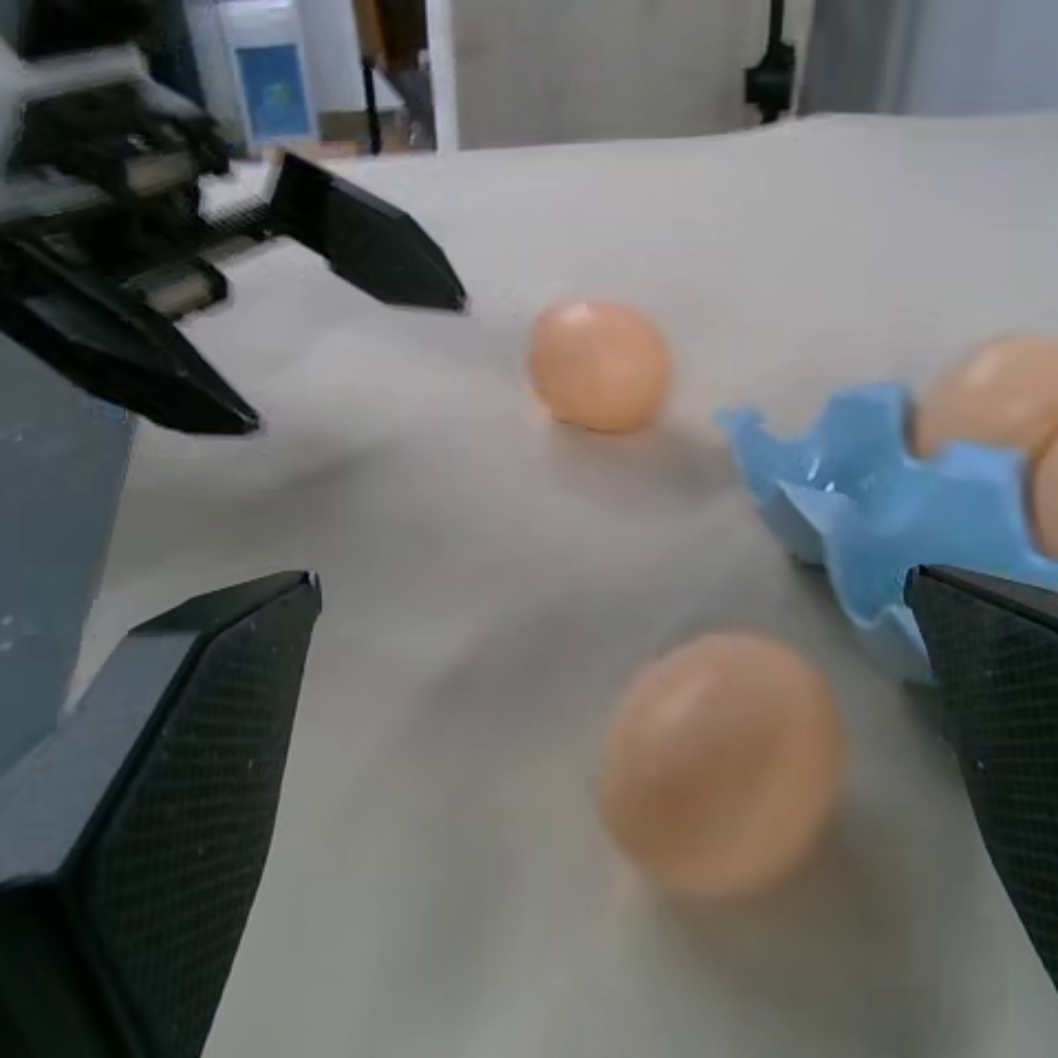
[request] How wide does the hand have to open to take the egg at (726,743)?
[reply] Just about 41 millimeters.
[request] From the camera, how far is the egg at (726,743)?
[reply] It's about 140 millimeters away.
